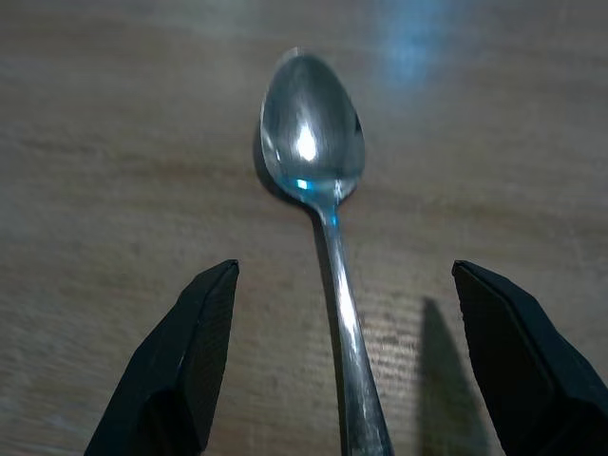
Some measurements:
what depth is the spoon at (323, 218) at
Answer: 12.6 cm
Which is further off, the point at (75, 201) or the point at (422, 128)?
Answer: the point at (422, 128)
Check which of the point at (31, 312) and the point at (137, 178) is farther from the camera.
Answer: the point at (137, 178)
how far away is the point at (329, 244) from the camera in this shot
Answer: 12.0 cm
